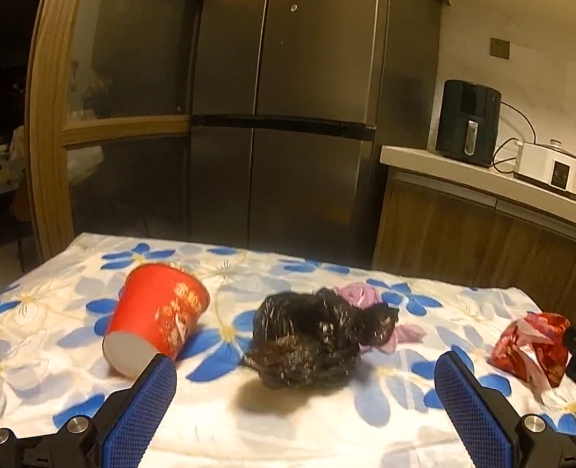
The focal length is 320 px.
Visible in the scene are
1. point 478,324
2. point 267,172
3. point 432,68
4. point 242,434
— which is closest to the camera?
point 242,434

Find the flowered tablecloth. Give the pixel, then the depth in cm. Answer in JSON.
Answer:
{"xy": [256, 449], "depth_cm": 16.1}

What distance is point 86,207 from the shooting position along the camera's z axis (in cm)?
97.8

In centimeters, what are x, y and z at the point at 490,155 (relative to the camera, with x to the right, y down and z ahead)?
(71.0, -30.3, 94.3)

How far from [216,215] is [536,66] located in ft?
4.755

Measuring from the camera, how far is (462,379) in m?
0.081

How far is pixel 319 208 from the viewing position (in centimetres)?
87.4

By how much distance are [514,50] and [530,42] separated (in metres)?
0.092

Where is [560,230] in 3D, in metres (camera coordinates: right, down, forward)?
(0.689, -0.035, 0.588)

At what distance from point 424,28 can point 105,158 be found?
1230 mm

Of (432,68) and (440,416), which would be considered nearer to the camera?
(440,416)

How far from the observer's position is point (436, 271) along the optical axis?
2.735 ft

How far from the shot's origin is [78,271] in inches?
13.35

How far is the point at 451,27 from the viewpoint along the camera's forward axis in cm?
104.8

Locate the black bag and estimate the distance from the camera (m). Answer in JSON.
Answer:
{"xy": [307, 341], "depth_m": 0.213}

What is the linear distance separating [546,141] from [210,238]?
1.419 m

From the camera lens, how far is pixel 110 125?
925mm

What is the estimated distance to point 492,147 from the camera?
941mm

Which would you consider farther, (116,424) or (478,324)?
(478,324)
